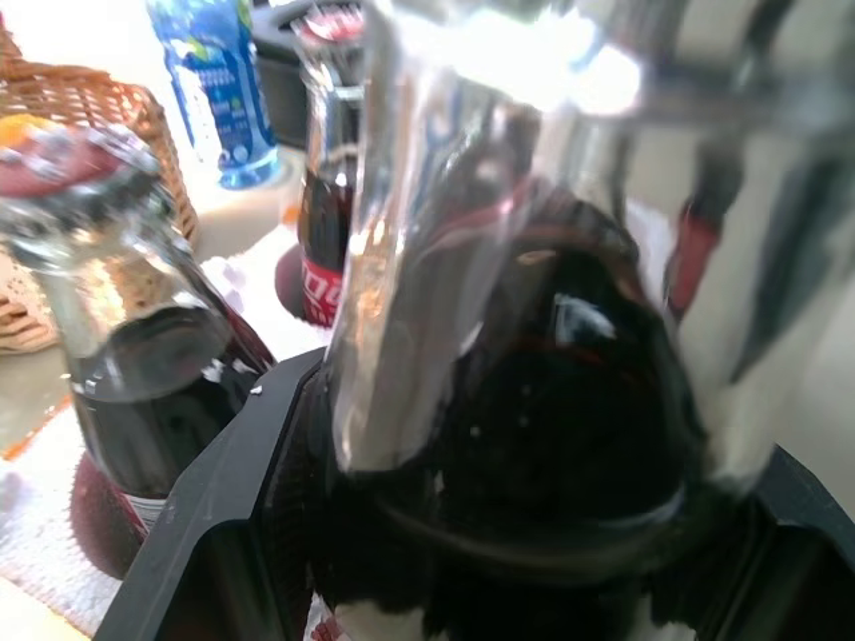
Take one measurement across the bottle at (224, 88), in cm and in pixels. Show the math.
True size ~ 6.8 cm
Opposite edges: (177, 98), (258, 82)
Size in pixels = sqrt((258 - 177)**2 + (98 - 82)**2) = 83 px
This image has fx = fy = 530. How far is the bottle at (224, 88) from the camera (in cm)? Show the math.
Distance from the camera = focal length * true size / size in pixels = 530 * 6.8 / 83 = 43.4 cm
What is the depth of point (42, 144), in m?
0.104
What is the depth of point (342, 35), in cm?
16.1
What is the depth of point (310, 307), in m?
0.208
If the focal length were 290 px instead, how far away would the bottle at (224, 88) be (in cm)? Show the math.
Distance from the camera = focal length * true size / size in pixels = 290 * 6.8 / 83 = 23.8 cm
